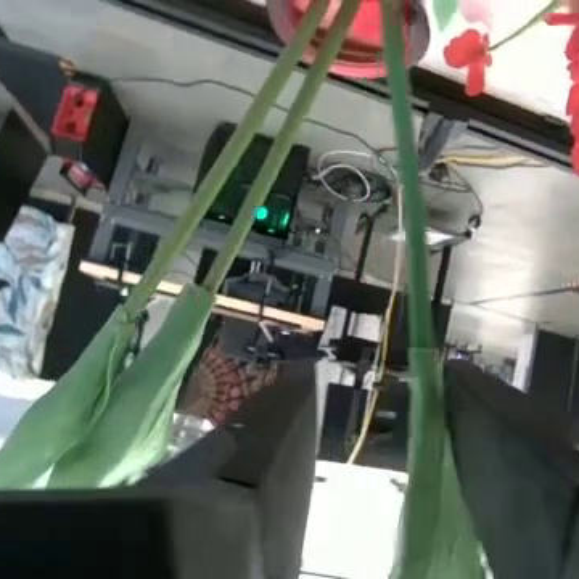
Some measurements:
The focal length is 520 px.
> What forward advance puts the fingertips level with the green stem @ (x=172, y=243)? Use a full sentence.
The approach-axis offset between the TCP and the green stem @ (x=172, y=243) is 3 centimetres.
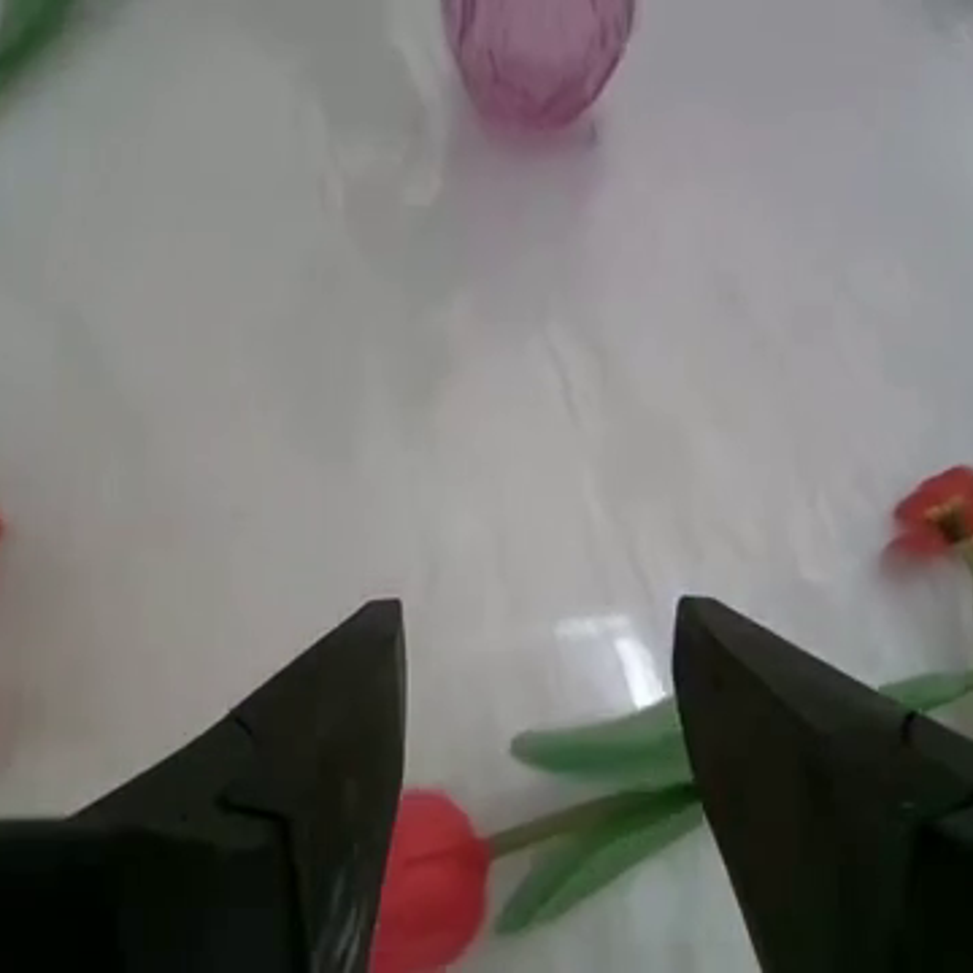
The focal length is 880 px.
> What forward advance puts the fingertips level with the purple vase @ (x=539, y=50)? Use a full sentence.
The approach-axis offset between the TCP and the purple vase @ (x=539, y=50) is 19 centimetres.
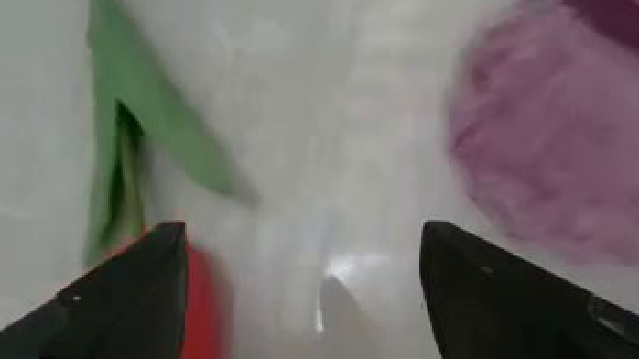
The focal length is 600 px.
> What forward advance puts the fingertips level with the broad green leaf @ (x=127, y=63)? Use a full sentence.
The approach-axis offset between the TCP and the broad green leaf @ (x=127, y=63) is 11 centimetres.
